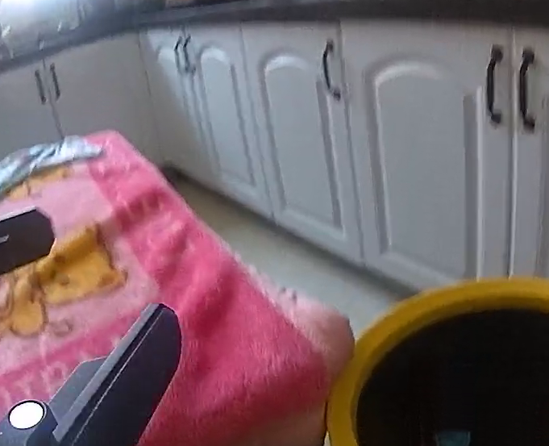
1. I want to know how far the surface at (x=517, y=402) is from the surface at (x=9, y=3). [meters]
Estimated: 2.432 m.
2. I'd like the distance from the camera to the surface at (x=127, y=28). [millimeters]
It's roughly 1855 mm from the lens.
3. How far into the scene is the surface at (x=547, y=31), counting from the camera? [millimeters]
Estimated at 576 mm.
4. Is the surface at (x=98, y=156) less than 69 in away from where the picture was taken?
yes
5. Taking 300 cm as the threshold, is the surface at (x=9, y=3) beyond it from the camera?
no
